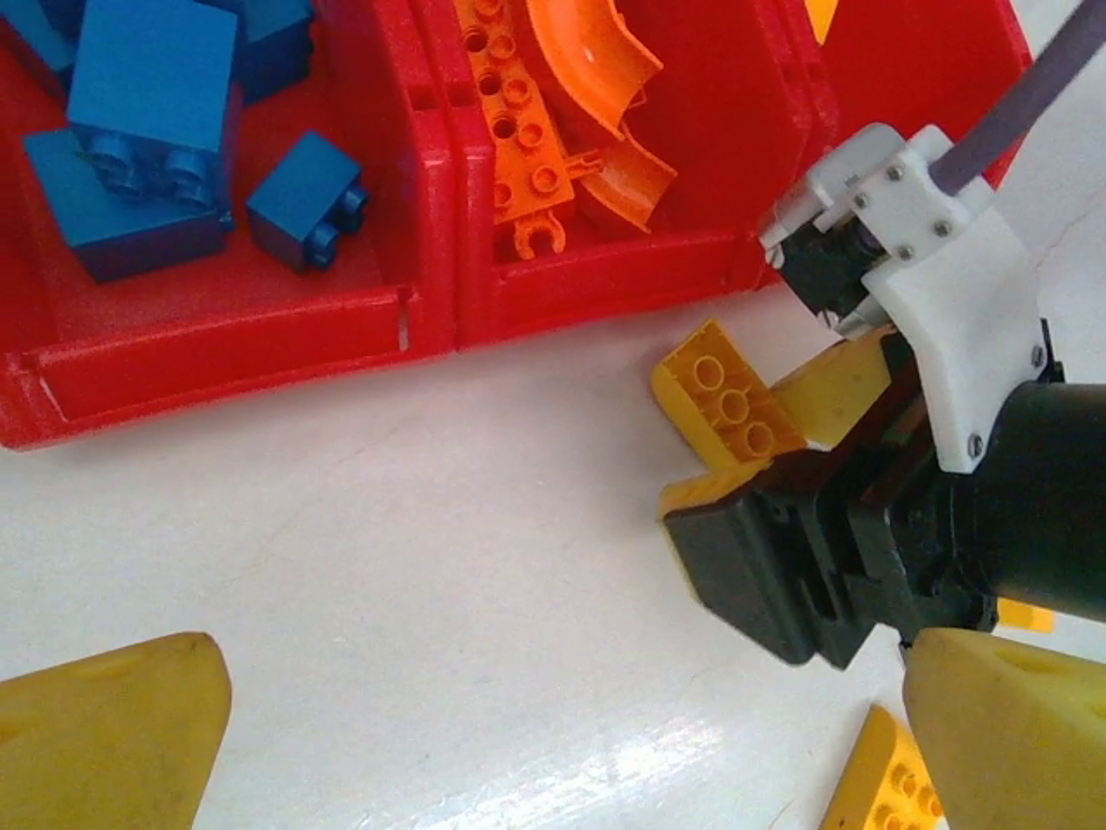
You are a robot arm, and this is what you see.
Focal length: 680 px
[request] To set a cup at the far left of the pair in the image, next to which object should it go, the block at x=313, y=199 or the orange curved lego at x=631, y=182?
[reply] the block
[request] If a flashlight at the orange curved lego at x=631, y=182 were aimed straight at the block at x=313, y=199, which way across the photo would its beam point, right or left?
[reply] left
